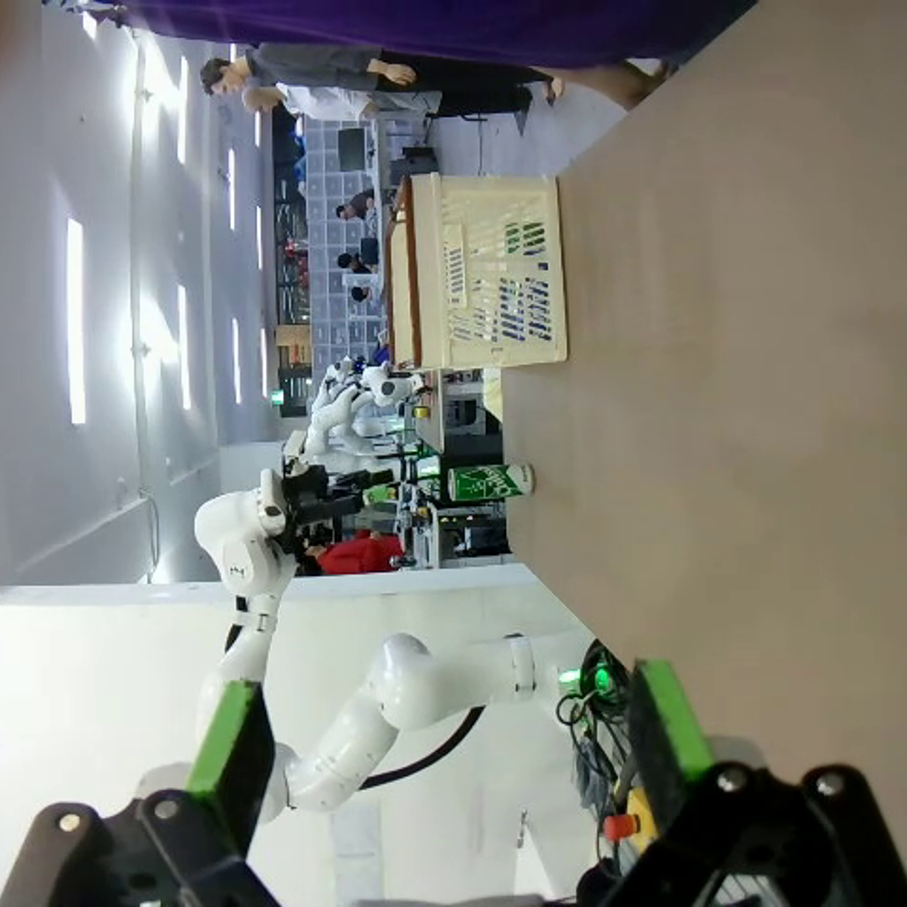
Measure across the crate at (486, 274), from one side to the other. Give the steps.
Actual size ≈ 18.8 cm
Opposite edges: (410, 273), (561, 265)
Apparent size = √((561 − 410)² + (273 − 265)²) = 151 px
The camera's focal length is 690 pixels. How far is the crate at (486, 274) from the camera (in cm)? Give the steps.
Depth = focal length × actual size / apparent size = 690 × 18.8 / 151 = 85.9 cm
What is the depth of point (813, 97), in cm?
31.1
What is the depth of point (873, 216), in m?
0.287
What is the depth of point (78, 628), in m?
1.540
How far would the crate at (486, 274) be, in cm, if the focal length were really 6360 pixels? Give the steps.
Depth = focal length × actual size / apparent size = 6360 × 18.8 / 151 = 791.8 cm
